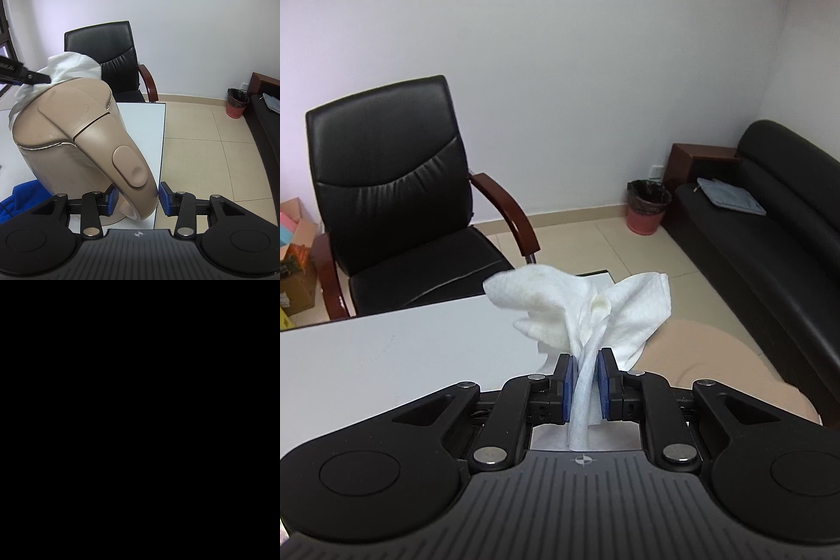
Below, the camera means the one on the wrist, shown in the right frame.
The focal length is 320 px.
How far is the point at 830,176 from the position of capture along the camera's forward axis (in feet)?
3.986

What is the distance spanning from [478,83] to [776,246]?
160.1cm

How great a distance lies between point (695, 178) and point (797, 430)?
186.2 centimetres

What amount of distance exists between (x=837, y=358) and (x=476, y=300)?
1.314 meters

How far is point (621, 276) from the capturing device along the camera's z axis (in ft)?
5.376

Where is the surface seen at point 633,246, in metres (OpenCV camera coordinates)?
(0.422, -0.195, 1.824)

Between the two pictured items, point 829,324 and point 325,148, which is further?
point 829,324

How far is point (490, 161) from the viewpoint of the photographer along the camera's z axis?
1.509 metres

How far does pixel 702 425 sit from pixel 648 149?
6.227 feet

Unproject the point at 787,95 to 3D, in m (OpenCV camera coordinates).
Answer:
(1.438, -1.210, 1.451)

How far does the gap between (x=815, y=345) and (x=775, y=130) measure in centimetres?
132.9

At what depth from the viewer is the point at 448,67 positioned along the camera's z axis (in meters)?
1.108

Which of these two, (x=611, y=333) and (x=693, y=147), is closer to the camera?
(x=611, y=333)

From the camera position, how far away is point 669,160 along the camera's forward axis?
5.732 ft

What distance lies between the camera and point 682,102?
1.556 metres

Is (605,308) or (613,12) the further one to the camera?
(613,12)

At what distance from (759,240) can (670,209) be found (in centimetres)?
59.5

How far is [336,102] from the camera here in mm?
679

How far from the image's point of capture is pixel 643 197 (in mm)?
1895

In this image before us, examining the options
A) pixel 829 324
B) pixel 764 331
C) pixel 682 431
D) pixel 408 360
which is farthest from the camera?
pixel 764 331

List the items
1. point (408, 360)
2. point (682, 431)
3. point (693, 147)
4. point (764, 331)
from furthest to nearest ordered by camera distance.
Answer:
point (693, 147), point (764, 331), point (408, 360), point (682, 431)

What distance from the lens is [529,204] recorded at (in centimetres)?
176.9

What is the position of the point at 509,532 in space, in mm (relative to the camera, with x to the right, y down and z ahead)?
(-9, 41, 40)
